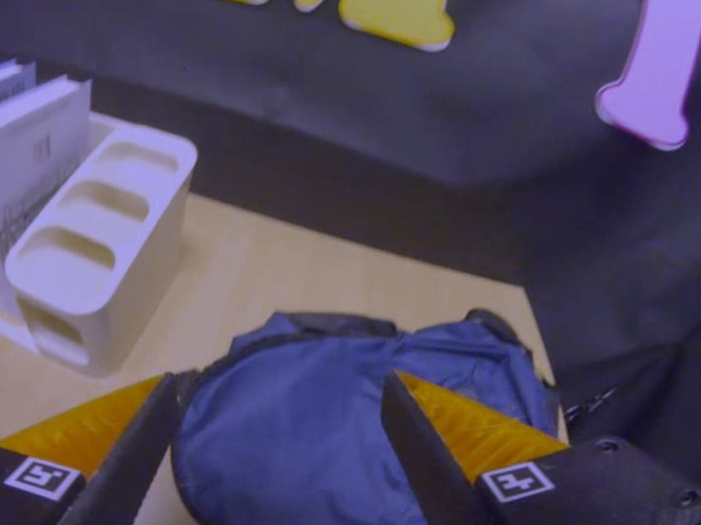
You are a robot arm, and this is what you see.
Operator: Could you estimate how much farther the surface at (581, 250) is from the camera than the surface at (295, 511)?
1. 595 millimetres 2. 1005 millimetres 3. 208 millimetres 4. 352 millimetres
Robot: 4. 352 millimetres
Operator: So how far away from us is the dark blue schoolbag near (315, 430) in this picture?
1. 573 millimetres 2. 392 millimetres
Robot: 2. 392 millimetres
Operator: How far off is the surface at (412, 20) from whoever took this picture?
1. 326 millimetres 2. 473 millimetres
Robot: 2. 473 millimetres
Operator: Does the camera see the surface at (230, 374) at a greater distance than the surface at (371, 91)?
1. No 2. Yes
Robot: 1. No
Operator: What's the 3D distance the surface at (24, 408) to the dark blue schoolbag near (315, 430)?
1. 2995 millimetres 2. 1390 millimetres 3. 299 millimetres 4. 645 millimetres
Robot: 3. 299 millimetres
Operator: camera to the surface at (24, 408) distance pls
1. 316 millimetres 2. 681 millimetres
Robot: 1. 316 millimetres
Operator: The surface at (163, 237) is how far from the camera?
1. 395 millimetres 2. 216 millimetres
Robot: 1. 395 millimetres
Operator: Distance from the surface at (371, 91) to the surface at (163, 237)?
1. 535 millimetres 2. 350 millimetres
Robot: 2. 350 millimetres
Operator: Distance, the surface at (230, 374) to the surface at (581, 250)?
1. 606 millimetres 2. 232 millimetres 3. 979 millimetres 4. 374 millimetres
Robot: 1. 606 millimetres
